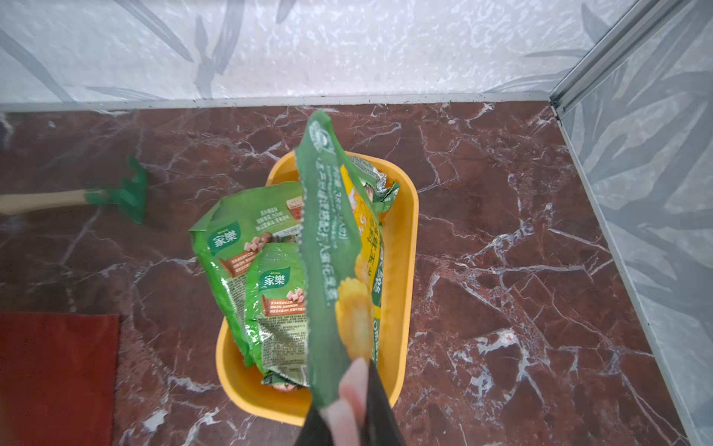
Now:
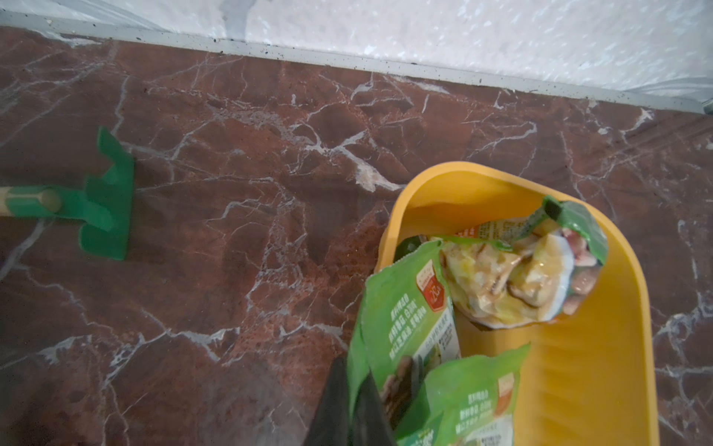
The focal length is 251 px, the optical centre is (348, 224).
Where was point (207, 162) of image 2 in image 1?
[187, 169]
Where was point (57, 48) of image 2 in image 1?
[106, 118]
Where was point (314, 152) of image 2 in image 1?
[250, 156]
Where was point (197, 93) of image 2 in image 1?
[181, 132]
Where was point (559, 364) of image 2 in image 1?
[391, 259]
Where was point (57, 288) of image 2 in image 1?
[108, 240]
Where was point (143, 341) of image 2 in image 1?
[151, 264]
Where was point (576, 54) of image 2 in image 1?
[429, 75]
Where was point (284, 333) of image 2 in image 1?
hidden
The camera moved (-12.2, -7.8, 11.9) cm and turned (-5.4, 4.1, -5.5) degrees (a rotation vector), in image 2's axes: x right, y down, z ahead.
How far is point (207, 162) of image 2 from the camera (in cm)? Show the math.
Match in image 1: (187, 169)
Lens distortion: small
Without the rotation = (187, 169) rotated by (5.4, -4.1, 5.5) degrees = (163, 123)
Disparity in x = 163 - 207 = -44 px
Pixels from centre = 163 - 348 = -185 px
Depth = (focal length * move right - pixels from centre * move ahead) / disparity = (251 * (-12.2) - (-185) * 11.9) / (-44) = (-3062.2 - (-2201.5)) / (-44) = -860.7 / (-44) = 19.6 cm
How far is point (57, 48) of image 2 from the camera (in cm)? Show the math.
Match in image 1: (106, 118)
Lens distortion: small, but non-square pixels can throw off triangulation
Depth: about 19.8 cm
